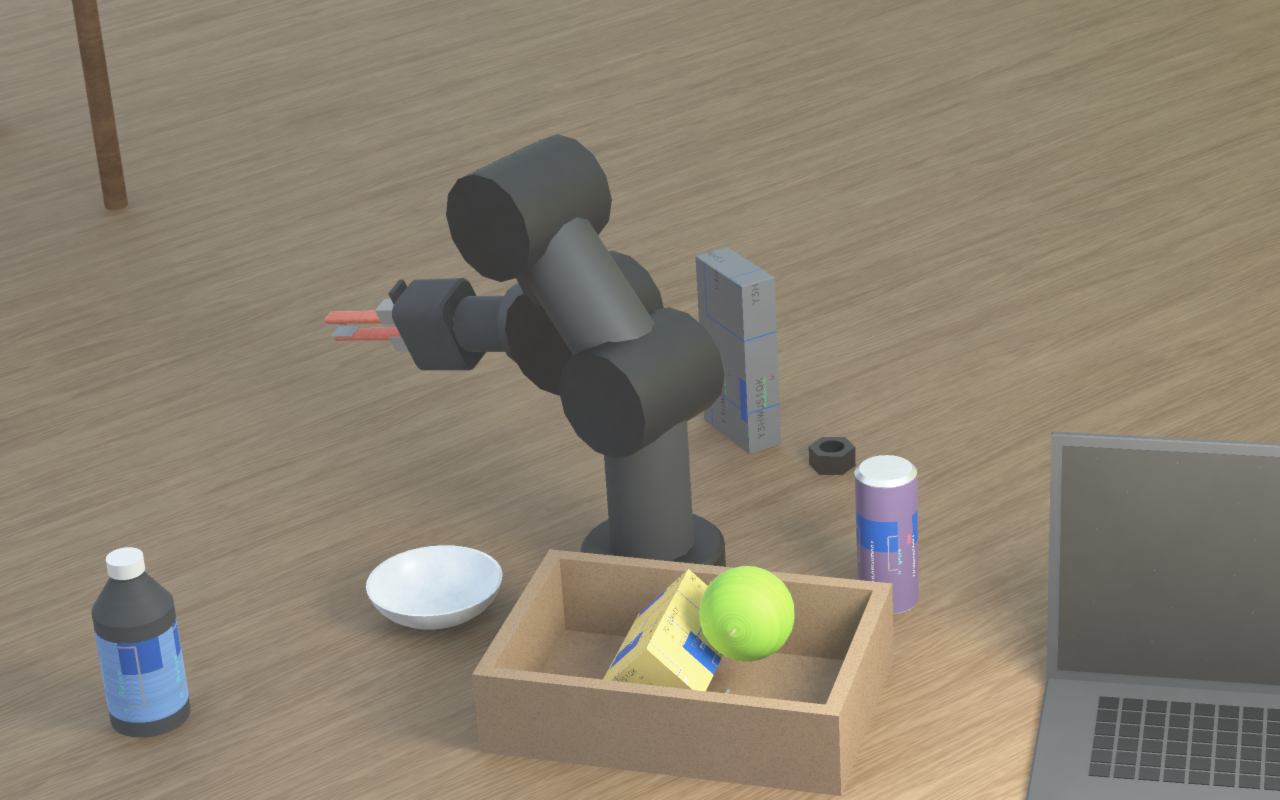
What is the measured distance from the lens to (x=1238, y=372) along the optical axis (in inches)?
109.66

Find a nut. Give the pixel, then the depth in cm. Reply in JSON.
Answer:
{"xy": [832, 455], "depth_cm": 264.0}

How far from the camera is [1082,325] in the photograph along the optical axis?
2.900 metres

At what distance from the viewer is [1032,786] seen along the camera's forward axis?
7.102ft

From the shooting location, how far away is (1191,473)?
7.236 feet

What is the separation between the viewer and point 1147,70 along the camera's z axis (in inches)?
139.05

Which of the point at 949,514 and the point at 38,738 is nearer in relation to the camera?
the point at 38,738

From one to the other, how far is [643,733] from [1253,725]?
48.3 centimetres

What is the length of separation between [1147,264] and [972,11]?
837 mm

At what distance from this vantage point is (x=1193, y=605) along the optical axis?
2.245 metres

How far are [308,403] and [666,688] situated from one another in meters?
0.769

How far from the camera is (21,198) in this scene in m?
3.376

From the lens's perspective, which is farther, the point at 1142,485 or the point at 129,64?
the point at 129,64

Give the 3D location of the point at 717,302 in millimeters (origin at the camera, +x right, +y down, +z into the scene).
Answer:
(74, -93, 2664)

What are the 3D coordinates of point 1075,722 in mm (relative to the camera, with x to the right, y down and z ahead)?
(348, 258, 2238)

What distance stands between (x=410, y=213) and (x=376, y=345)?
34.8 cm

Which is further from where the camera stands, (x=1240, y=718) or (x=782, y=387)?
(x=782, y=387)

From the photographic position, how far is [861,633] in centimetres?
225.8

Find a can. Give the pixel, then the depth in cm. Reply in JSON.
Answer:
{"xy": [888, 527], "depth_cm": 237.4}
